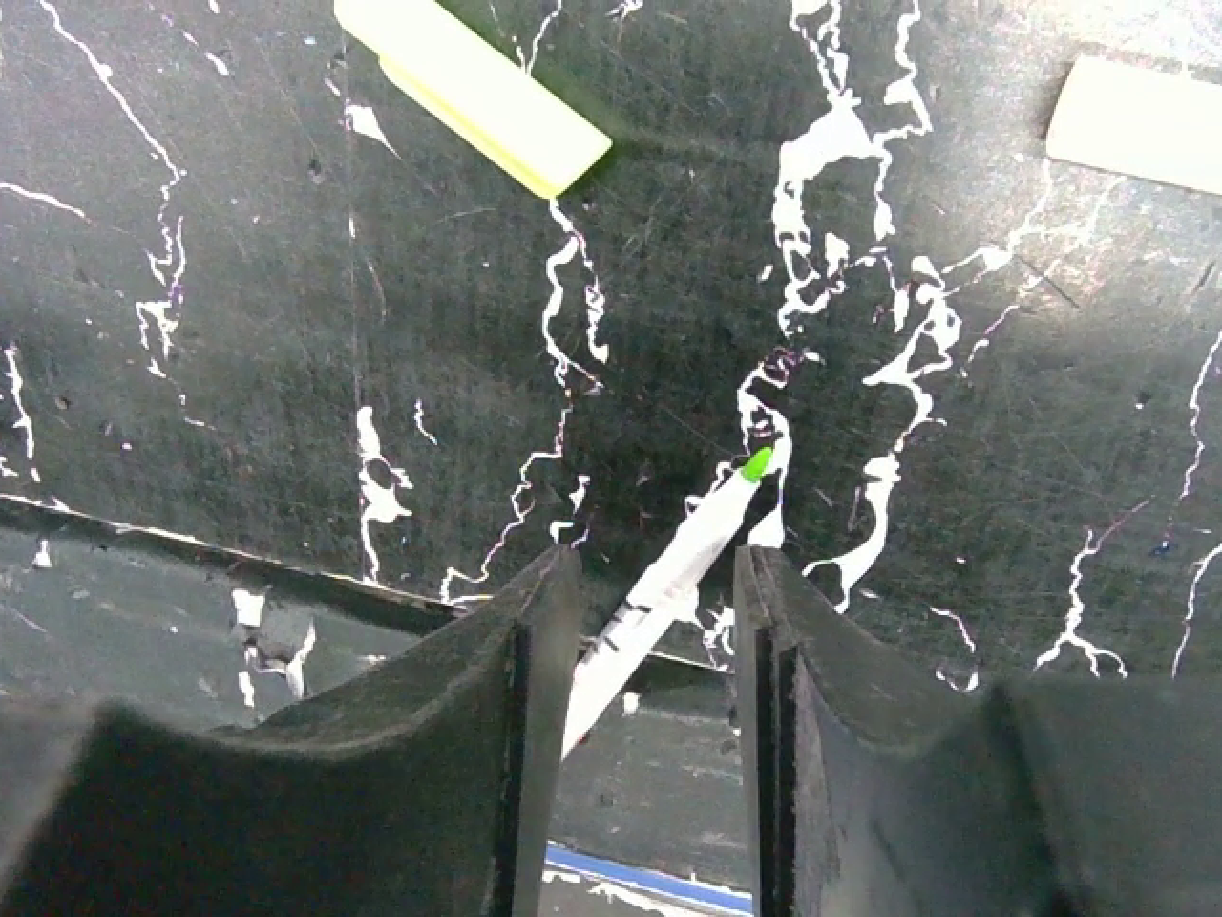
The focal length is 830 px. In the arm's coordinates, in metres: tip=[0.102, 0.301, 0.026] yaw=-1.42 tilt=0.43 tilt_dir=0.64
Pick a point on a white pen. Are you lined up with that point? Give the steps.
White pen: pixel (663, 593)
Going straight down, the gripper lands at: (671, 525)
Gap right in the image ≈ -0.002 m
Gap up in the image ≈ -0.015 m
Image right, in the arm's axes = (cos(yaw), sin(yaw)) = (cos(-1.42), sin(-1.42)) = (0.150, -0.989)
Image up, in the arm's axes = (-sin(yaw), cos(yaw)) = (0.989, 0.150)
Move = gap right × image right + gap up × image up = -0.002 × (0.150, -0.989) + (-0.015) × (0.989, 0.150) = (-0.015, 0.000) m
New position = tip + move = (0.102, 0.301) + (-0.015, 0.000) = (0.087, 0.301) m
Distance to move = √((-0.015)² + 0.000²) = 0.015 m
Lined up (within 0.02 m)? 0.015 < 0.02, so yes
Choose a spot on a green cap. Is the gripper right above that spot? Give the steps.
Green cap: pixel (753, 469)
Going straight down, the gripper lands at: (671, 525)
Gap right in the image ≈ 0.015 m
Gap up in the image ≈ 0.015 m
Image right, in the arm's axes = (cos(yaw), sin(yaw)) = (cos(-1.42), sin(-1.42)) = (0.150, -0.989)
Image up, in the arm's axes = (-sin(yaw), cos(yaw)) = (0.989, 0.150)
Move = gap right × image right + gap up × image up = 0.015 × (0.150, -0.989) + 0.015 × (0.989, 0.150) = (0.017, -0.013) m
New position = tip + move = (0.102, 0.301) + (0.017, -0.013) = (0.119, 0.288) m
Distance to move = √(0.017² + (-0.013)²) = 0.021 m
Lined up (within 0.02 m)? 0.021 ≥ 0.02, so no
